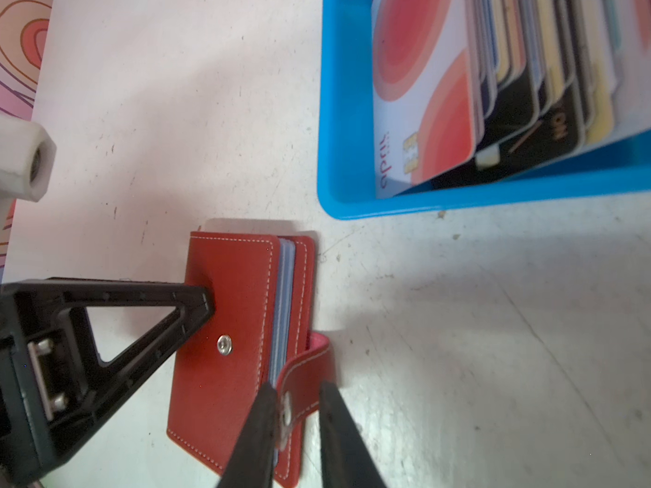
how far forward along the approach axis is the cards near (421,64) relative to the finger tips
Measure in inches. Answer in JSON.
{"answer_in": 1.8}
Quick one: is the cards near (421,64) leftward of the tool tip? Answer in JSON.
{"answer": false}
